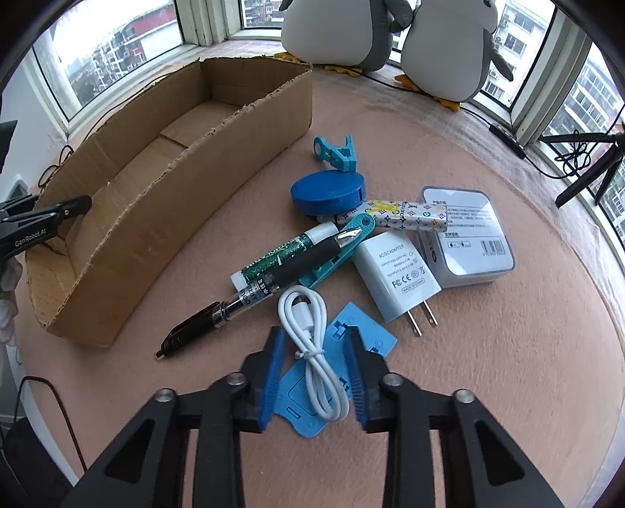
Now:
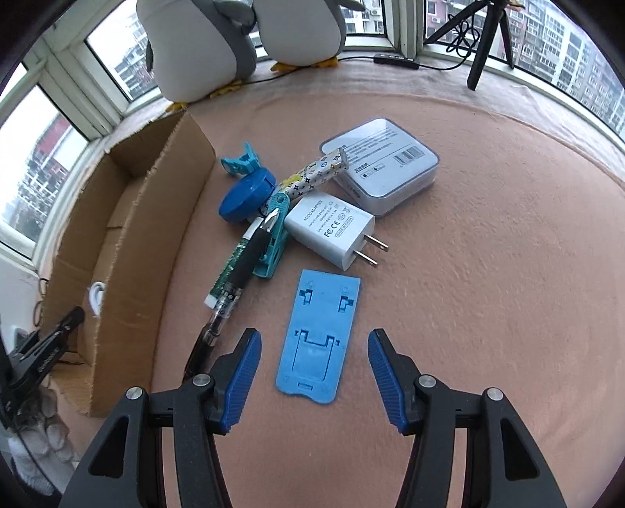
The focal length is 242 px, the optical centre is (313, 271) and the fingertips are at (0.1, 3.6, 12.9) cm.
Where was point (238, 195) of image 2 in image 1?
[320, 188]
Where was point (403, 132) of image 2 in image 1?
[496, 221]
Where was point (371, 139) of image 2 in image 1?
[469, 211]
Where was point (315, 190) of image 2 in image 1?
[401, 231]
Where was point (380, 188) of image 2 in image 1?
[458, 266]
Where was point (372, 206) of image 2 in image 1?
[441, 276]
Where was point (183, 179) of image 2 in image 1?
[270, 134]
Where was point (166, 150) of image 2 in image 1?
[273, 95]
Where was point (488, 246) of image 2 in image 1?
[507, 362]
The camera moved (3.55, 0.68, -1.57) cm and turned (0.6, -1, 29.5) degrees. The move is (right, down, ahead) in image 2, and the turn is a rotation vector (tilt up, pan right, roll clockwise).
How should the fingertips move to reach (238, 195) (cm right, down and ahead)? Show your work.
Match in image 1: (320, 188)
Lens distortion: too large to triangulate
Estimated depth ≈ 16.1 cm
Right of the camera ≈ -5.4 cm
Down from the camera ≈ -5.4 cm
From the fingertips = (right, down, depth) − fingertips = (-5.4, -5.4, 16.1) − (0.1, 3.6, 12.9) = (-5.5, -9.0, 3.2) cm
Between the fingers? no
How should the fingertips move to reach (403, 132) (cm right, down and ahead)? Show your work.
Match in image 1: (496, 221)
Lens distortion: too large to triangulate
Estimated depth ≈ 15.5 cm
Right of the camera ≈ 6.9 cm
Down from the camera ≈ -10.7 cm
From the fingertips = (right, down, depth) − fingertips = (6.9, -10.7, 15.5) − (0.1, 3.6, 12.9) = (6.8, -14.3, 2.6) cm
Between the fingers? no
